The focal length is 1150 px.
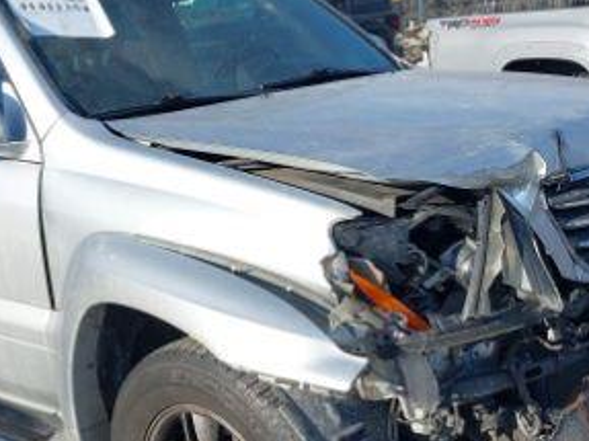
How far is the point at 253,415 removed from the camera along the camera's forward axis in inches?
112

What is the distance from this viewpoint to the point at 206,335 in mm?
2878

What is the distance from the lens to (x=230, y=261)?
9.74 feet

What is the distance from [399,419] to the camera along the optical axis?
284 cm

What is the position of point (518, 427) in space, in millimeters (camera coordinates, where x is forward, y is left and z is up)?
(2824, -547, -509)

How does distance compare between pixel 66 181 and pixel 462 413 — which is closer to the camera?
pixel 462 413

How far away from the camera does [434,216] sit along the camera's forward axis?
2.96 m

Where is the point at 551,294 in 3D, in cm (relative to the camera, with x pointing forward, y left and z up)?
(283, -62, -18)

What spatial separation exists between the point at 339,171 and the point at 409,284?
1.11 feet

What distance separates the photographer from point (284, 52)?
4341 mm

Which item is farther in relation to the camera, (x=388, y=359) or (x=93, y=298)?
(x=93, y=298)

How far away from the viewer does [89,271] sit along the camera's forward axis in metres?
3.25

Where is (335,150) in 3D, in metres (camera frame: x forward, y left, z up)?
(3.06, -0.11, 0.18)

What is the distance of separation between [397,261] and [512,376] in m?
0.40

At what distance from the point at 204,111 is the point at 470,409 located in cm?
136

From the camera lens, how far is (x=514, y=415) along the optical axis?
2836 millimetres

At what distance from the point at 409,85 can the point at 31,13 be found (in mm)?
1310

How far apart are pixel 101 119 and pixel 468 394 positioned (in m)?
1.48

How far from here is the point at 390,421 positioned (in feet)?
9.44

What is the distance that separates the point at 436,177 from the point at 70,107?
130 centimetres
